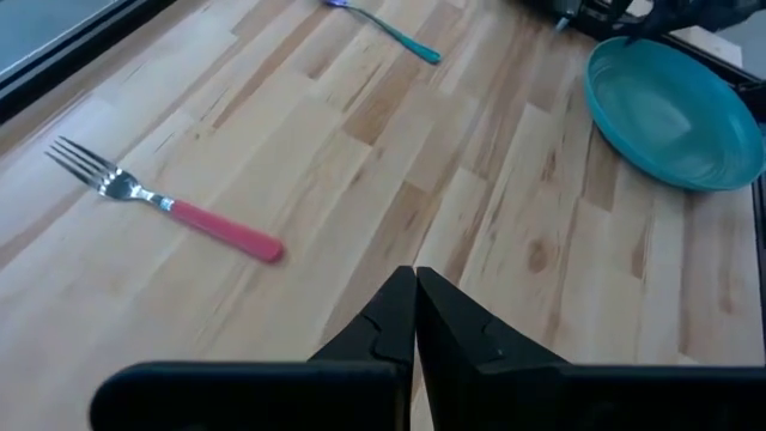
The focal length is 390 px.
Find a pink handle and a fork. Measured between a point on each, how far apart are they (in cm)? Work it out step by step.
Pink handle: pixel (261, 246), depth: about 31.9 cm
Fork: pixel (102, 175), depth: about 31.8 cm
Difference in the image plane: about 14.5 cm
Depth difference = 31.9 - 31.8 = 0.1 cm
Distance = sqrt(difference in the image plane^2 + depth difference^2) = sqrt(14.5^2 + 0.1^2) = 14.5 cm
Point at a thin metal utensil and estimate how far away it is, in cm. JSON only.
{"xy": [421, 49], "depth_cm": 47.7}
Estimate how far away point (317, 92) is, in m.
0.41
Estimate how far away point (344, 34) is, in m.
0.46
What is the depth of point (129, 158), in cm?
33.0
